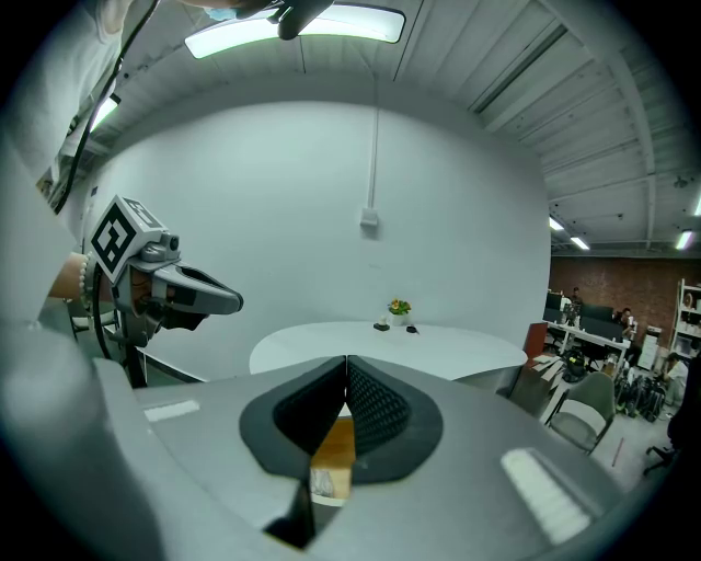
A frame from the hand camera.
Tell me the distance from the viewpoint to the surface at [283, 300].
Depth: 34.2 in.
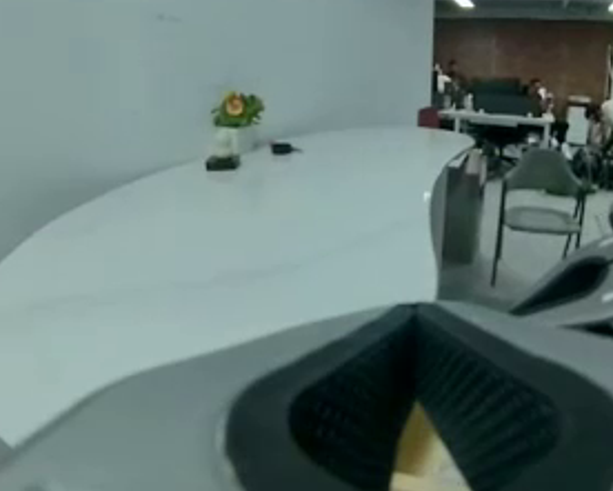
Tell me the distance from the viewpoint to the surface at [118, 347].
Depth: 10.8 in.
